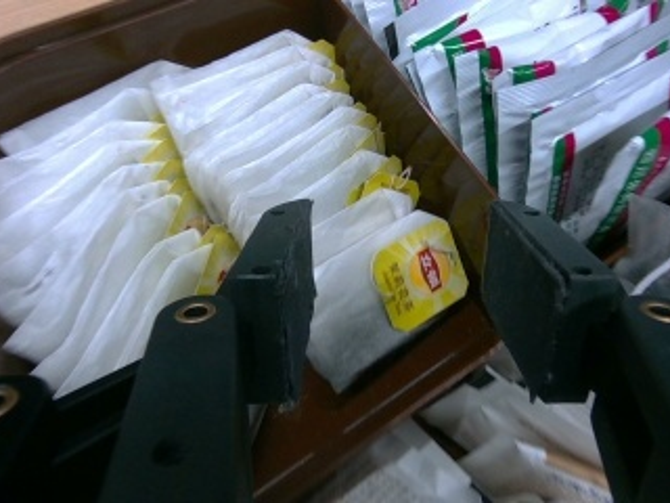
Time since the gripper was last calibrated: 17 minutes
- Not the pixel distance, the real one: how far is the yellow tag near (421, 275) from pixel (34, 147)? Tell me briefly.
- 115 mm
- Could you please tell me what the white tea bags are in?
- A brown box
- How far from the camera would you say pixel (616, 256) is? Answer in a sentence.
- It's 115 mm away.
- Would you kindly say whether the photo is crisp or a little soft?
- A little soft and grainy
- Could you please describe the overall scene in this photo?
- A brown box holds two rows of white tea bags with yellow tags, with the black jaws of a gripper in front of it. To the right are many white packets with green and red edges. More pale packets or papers can be seen below the box.
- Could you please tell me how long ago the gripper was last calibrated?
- 17 minutes
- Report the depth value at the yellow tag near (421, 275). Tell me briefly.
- Roughly 143 mm.
